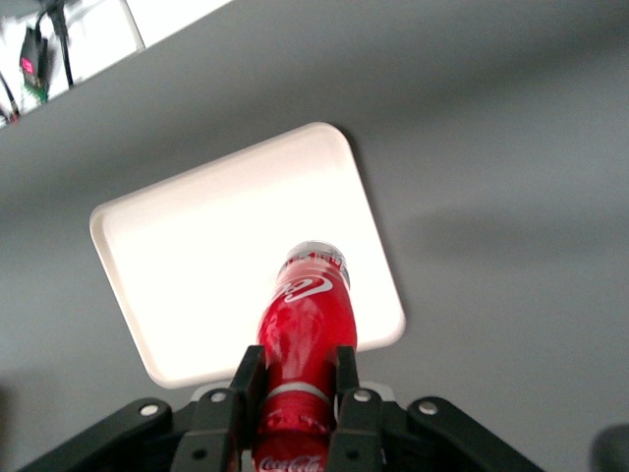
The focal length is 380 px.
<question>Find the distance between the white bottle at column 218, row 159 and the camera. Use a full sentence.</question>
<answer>This image doesn't seem to have a white bottle in it.</answer>
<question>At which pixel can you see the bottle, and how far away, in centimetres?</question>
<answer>column 307, row 315, 15.7 centimetres</answer>
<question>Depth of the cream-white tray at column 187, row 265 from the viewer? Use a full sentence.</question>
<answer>The camera is separated from the cream-white tray at column 187, row 265 by 48.9 centimetres.</answer>
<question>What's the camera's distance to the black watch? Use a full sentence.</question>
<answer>No black watch in view, so I can't say.</answer>
